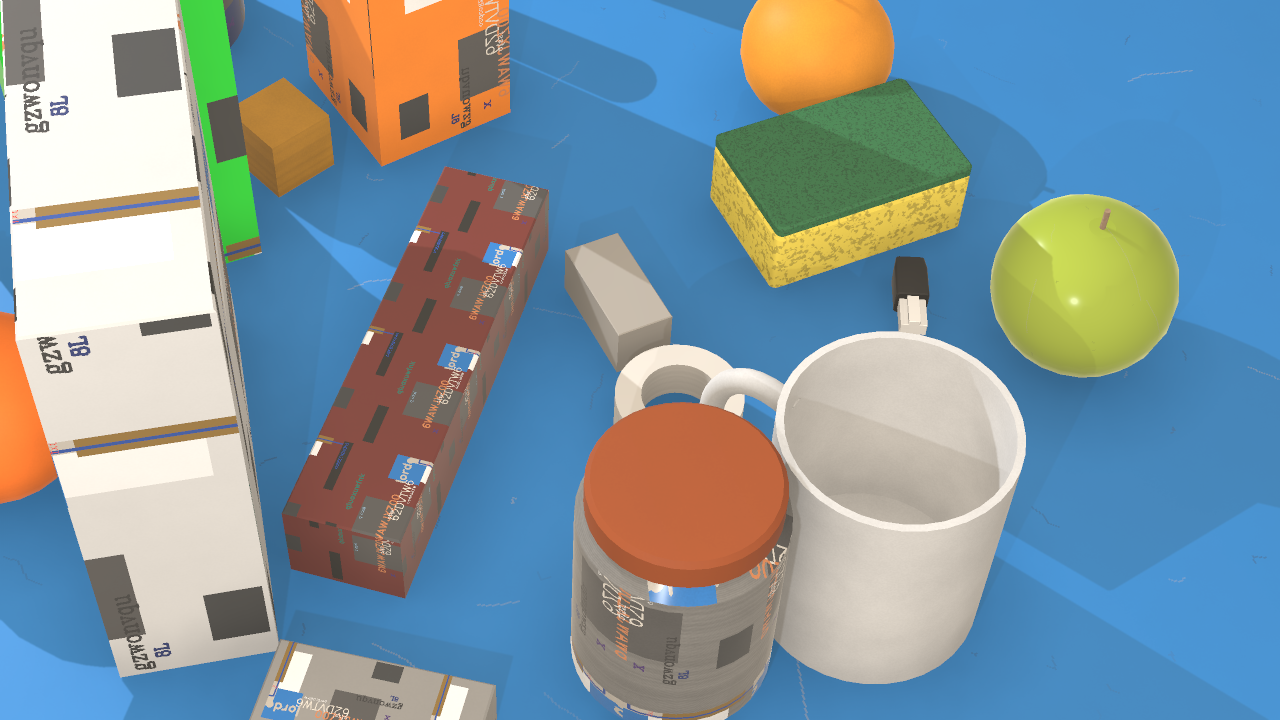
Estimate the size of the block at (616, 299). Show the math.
True size ≈ 5.6 cm
Edges: (583, 244), (647, 349)
Apparent size = √((647 - 583)² + (349 - 244)²) = 123 px
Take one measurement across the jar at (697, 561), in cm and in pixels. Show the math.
True size ≈ 7.4 cm
Edges: (573, 558), (785, 564)
Apparent size = √((785 - 573)² + (564 - 558)²) = 212 px
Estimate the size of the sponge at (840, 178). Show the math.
True size ≈ 10.8 cm
Edges: (724, 218), (953, 141)
Apparent size = √((953 - 724)² + (218 - 141)²) = 242 px
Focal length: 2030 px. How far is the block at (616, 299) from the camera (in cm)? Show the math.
Distance = focal length · true size / apparent size = 2030 · 5.6 / 123 = 92.4 cm
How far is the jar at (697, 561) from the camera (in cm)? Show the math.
Distance = focal length · true size / apparent size = 2030 · 7.4 / 212 = 70.9 cm
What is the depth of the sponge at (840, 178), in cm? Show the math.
Distance = focal length · true size / apparent size = 2030 · 10.8 / 242 = 90.6 cm
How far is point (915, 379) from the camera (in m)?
0.77
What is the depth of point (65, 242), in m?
0.64
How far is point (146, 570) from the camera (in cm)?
71.9
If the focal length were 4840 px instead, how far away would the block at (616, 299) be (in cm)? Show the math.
Distance = focal length · true size / apparent size = 4840 · 5.6 / 123 = 220.4 cm
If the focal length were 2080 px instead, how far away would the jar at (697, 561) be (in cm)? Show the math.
Distance = focal length · true size / apparent size = 2080 · 7.4 / 212 = 72.6 cm
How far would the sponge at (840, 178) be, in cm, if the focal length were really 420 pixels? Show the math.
Distance = focal length · true size / apparent size = 420 · 10.8 / 242 = 18.7 cm
